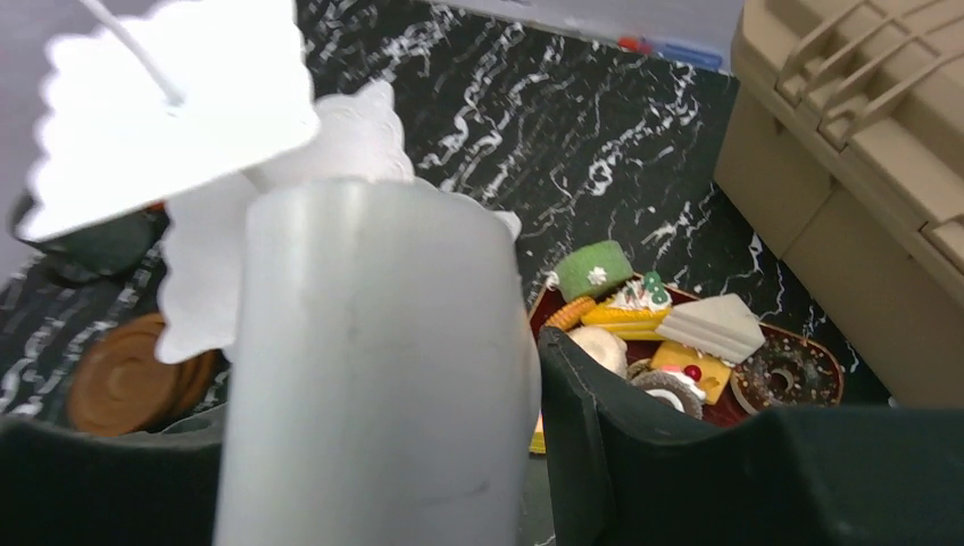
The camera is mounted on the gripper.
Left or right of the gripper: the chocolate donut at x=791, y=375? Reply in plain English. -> Right, no doubt.
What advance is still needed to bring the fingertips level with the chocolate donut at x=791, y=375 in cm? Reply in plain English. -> About 9.4 cm, forward only.
